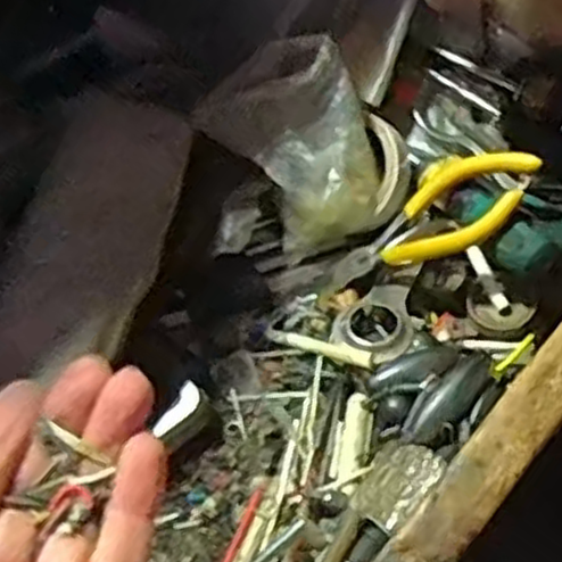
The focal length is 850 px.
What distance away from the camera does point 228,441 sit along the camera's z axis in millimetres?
390

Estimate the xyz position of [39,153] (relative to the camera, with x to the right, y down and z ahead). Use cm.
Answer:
(-10.9, -5.8, 38.6)

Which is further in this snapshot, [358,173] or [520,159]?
[358,173]

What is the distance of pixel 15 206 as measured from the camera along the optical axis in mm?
384

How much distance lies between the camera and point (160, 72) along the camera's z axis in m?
0.406

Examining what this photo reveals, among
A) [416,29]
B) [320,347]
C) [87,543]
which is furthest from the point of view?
[416,29]

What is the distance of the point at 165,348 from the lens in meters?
0.412

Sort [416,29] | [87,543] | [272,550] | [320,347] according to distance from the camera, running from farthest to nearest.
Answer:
[416,29] > [320,347] > [272,550] > [87,543]

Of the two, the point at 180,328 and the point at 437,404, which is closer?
the point at 437,404

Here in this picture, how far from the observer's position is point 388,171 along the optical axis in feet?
1.365

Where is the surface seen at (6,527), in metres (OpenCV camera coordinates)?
(-0.083, 0.074, 0.260)

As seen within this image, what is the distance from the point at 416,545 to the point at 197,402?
0.144 meters

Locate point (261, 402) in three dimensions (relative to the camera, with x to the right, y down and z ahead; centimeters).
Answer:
(-0.9, 5.5, 39.3)

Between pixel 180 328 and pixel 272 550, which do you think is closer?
pixel 272 550

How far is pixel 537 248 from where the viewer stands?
14.37 inches

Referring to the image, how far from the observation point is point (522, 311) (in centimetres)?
39.2

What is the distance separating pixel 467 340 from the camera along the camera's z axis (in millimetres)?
398

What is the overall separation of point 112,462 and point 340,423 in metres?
0.138

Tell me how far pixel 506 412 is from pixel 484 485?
25 millimetres

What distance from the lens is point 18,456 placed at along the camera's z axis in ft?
0.878

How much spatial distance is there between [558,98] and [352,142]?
3.82 inches

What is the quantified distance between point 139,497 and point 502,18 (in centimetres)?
30.6
